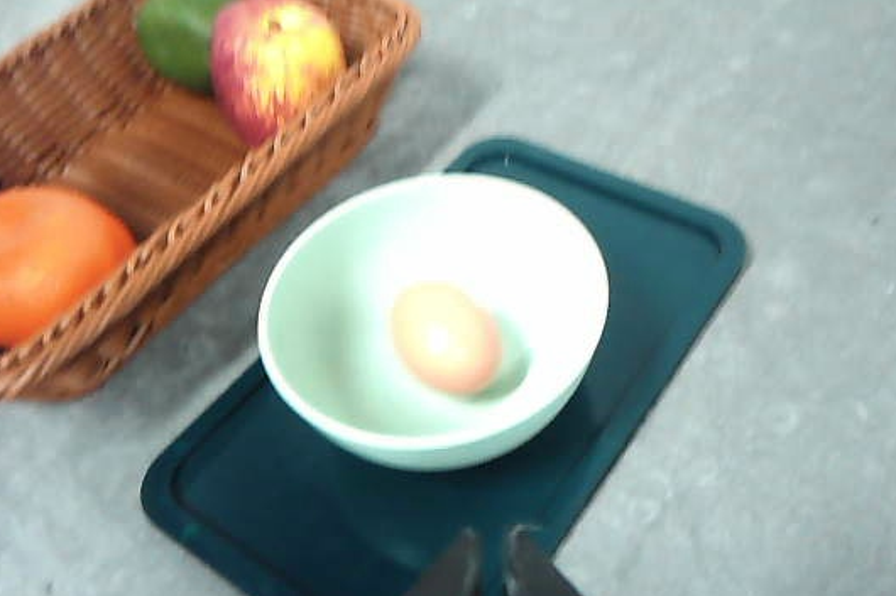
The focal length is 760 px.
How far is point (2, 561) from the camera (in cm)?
31.5
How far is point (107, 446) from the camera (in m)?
0.342
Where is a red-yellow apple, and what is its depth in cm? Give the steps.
Pixel: (278, 49)
Endpoints: (217, 97), (321, 10)
Size in the image = sqrt((321 - 217)^2 + (97 - 10)^2) = 136 px
Actual size: about 7.0 cm
Distance = focal length * actual size / size in the image = 760 * 7.0 / 136 = 39.1 cm
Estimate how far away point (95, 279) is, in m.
0.328
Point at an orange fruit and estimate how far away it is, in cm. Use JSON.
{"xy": [29, 249], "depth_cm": 31.8}
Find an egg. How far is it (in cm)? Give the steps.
Pixel: (447, 340)
Endpoints: (397, 299), (494, 379)
Size in the image = sqrt((494 - 397)^2 + (379 - 299)^2) = 126 px
Actual size: about 5.5 cm
Distance = focal length * actual size / size in the image = 760 * 5.5 / 126 = 33.2 cm
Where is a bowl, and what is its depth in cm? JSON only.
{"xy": [487, 235], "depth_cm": 34.0}
